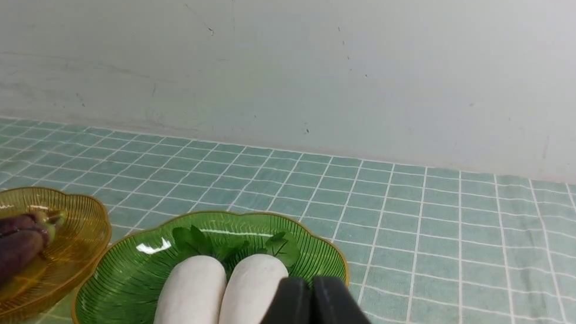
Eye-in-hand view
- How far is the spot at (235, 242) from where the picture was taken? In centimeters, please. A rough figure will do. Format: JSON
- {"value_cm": 58}
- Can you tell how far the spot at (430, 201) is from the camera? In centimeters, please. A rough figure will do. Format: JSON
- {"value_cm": 72}
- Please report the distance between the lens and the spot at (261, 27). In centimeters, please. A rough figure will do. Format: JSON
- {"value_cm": 78}
